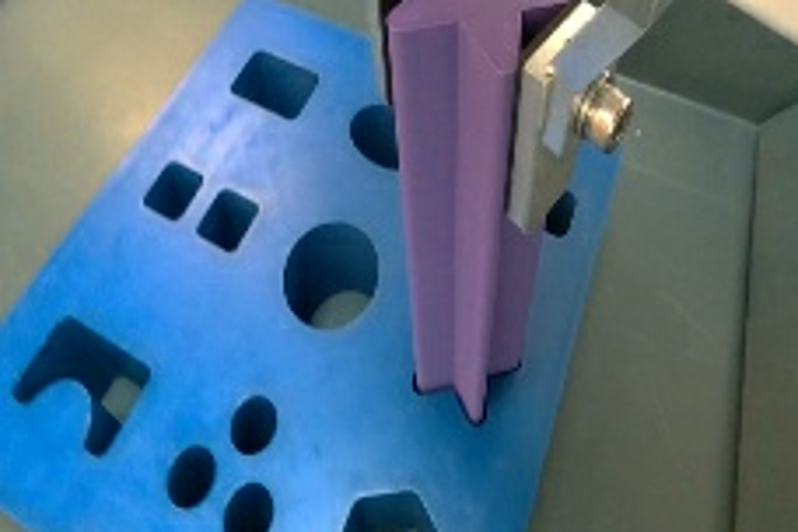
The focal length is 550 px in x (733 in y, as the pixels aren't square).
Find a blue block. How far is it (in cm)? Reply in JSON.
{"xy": [253, 463], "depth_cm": 21.6}
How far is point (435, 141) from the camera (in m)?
0.136
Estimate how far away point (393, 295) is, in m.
0.248
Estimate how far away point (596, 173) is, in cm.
28.0
